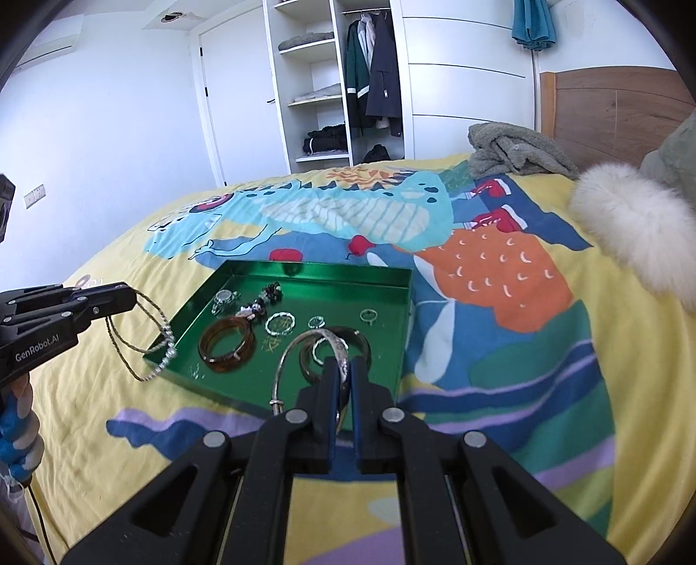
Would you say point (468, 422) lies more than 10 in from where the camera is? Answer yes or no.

no

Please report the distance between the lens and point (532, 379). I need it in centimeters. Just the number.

19.2

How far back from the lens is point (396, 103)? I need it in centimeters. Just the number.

113.0

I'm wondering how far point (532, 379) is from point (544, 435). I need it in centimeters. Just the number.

6.4

